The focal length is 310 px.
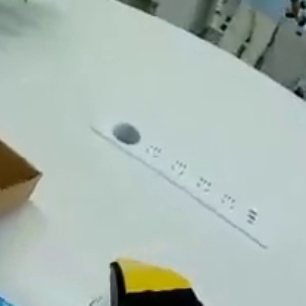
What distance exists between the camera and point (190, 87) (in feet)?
2.02

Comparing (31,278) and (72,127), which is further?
(72,127)

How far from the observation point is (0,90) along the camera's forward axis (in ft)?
1.33

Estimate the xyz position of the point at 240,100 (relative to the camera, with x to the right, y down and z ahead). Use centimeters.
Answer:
(19.8, -10.6, 66.0)

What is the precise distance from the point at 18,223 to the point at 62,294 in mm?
86

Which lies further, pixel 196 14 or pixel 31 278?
pixel 196 14

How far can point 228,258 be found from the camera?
1.146 ft

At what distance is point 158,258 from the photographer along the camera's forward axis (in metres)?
0.31

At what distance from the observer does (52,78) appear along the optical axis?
1.551ft

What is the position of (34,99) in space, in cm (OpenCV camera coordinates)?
(-17.0, -7.9, 42.1)

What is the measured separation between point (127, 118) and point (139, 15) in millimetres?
542

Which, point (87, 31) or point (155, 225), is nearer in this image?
point (155, 225)

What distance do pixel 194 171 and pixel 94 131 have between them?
15.0 centimetres

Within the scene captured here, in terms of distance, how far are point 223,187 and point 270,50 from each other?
2556 mm

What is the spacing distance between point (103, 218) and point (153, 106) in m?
0.24

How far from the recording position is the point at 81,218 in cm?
31.2

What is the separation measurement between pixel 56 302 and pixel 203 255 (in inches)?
6.71

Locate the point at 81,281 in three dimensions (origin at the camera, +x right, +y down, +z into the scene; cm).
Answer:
(-5.7, 11.9, 26.4)

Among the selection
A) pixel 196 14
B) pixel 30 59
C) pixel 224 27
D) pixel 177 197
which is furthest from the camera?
pixel 196 14

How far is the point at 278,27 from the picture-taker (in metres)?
2.42

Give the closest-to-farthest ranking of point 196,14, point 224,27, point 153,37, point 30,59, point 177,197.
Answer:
1. point 177,197
2. point 30,59
3. point 153,37
4. point 224,27
5. point 196,14

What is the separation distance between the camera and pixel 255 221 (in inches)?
16.12

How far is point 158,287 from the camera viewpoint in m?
0.10
